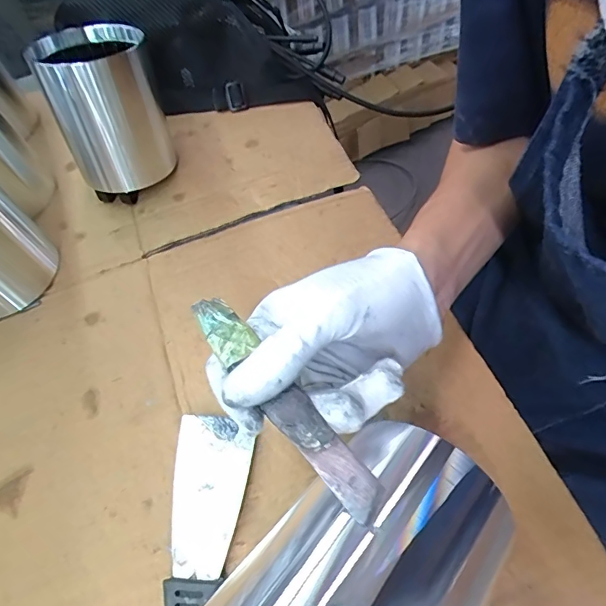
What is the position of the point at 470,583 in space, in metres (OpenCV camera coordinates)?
(0.066, 0.110, 0.177)

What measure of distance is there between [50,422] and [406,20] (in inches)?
69.64

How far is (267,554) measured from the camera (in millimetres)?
185

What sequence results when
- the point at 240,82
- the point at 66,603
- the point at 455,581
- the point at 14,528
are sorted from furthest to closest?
the point at 240,82 > the point at 14,528 > the point at 66,603 > the point at 455,581

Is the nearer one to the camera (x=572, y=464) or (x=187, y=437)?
(x=187, y=437)

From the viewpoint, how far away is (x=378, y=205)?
395mm

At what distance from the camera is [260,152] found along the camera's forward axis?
0.444 meters

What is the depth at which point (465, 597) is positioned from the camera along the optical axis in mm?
173

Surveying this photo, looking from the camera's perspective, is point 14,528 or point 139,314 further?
point 139,314

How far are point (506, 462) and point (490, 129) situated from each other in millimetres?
234

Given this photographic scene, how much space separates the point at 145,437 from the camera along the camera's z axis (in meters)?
0.302

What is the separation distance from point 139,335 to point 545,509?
0.967 feet

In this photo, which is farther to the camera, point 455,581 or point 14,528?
point 14,528

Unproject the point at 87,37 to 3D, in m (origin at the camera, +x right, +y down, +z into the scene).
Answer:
(-0.184, -0.226, 0.386)

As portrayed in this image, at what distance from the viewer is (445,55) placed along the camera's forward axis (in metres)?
1.711

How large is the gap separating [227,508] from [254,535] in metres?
0.022

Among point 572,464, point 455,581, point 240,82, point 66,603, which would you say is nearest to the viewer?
point 455,581

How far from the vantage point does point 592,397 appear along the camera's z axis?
1.082ft

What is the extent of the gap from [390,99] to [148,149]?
1397 millimetres

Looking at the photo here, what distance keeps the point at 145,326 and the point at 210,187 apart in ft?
0.495

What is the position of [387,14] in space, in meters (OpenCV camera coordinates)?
(0.293, -0.994, 1.559)

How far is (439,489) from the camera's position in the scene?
20.2cm

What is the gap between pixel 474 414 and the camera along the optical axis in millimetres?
291
